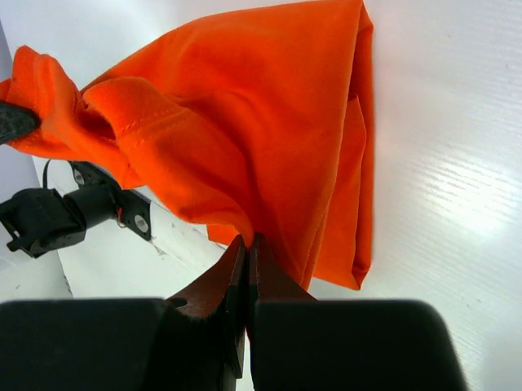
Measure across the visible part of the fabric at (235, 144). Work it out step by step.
True size ≈ 24.2 cm
Opposite edges: (10, 144), (373, 144)
Apparent size = 373 - 10 = 363 px
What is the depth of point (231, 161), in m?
0.151
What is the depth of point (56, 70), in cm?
18.3
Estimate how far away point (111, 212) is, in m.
0.510
